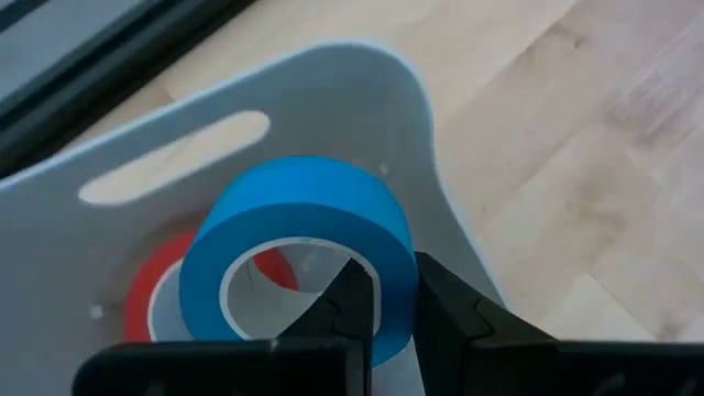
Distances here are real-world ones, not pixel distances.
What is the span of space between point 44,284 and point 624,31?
26.8 centimetres

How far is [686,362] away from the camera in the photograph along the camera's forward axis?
1.40 inches

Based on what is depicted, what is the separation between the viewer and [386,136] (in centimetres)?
12.1

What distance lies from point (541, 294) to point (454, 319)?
0.368ft

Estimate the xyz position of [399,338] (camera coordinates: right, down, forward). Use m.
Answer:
(0.012, 0.037, 0.095)

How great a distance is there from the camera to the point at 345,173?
9.4 centimetres

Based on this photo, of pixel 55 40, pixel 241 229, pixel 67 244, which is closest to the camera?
pixel 241 229

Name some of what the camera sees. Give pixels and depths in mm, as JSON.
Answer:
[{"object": "grey bin", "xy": [363, 99], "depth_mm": 108}, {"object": "red roll", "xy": [154, 303], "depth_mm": 129}]

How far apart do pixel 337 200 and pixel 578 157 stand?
0.467 feet

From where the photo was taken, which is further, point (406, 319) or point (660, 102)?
point (660, 102)

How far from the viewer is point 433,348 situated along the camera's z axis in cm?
7.9

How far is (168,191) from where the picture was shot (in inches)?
4.70

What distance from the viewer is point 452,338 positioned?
0.068 meters

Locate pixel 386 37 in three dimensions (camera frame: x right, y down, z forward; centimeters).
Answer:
(1.6, -8.3, 17.9)

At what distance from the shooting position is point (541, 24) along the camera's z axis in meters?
0.182

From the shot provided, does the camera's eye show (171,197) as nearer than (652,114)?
Yes

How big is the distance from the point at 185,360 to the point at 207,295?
5.7 centimetres

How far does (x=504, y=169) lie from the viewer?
16.7 centimetres
